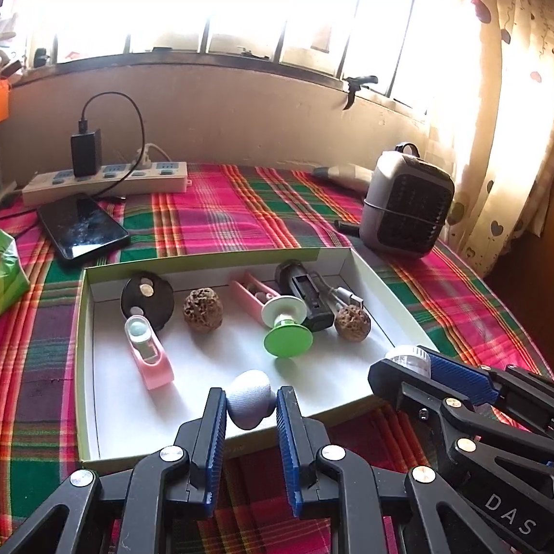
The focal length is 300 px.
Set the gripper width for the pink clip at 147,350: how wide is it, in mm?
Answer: 19mm
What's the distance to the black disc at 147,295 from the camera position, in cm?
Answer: 19.9cm
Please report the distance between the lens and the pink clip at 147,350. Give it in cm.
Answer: 17.3cm
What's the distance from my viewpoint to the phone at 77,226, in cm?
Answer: 27.9cm
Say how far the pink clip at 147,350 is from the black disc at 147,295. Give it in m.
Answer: 0.045m
